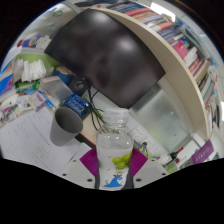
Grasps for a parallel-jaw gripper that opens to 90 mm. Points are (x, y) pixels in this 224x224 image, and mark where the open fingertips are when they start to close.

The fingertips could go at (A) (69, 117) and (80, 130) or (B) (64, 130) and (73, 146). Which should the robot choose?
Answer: B

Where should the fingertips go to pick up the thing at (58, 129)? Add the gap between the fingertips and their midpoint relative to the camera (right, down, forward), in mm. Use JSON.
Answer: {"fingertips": [[50, 115], [69, 142]], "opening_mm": 90, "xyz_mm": [-135, 43, 186]}

